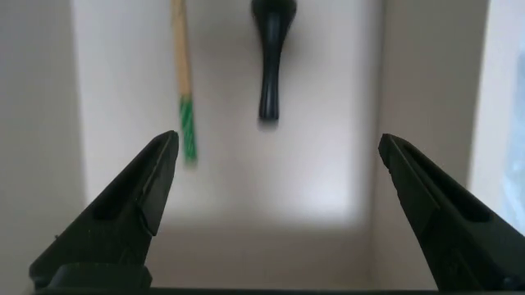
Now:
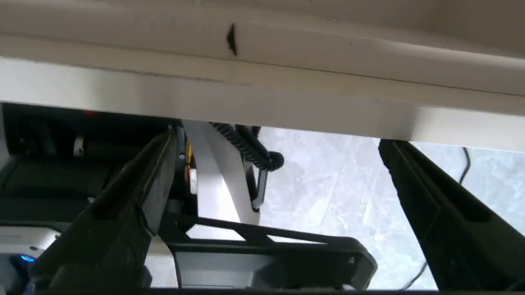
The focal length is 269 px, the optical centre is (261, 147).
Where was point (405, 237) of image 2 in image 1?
out of view
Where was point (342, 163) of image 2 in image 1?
out of view
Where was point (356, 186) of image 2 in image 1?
out of view
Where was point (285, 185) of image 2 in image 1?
out of view
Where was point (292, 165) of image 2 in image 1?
out of view
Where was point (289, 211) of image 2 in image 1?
out of view
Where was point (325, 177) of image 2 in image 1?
out of view
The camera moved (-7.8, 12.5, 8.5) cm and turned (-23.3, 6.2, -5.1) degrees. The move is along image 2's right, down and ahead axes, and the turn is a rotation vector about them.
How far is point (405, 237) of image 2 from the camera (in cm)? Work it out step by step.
In image 1: out of view, so can't triangulate
Estimated depth: about 107.1 cm
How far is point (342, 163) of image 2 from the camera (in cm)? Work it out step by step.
In image 1: out of view, so can't triangulate
Estimated depth: about 86.9 cm
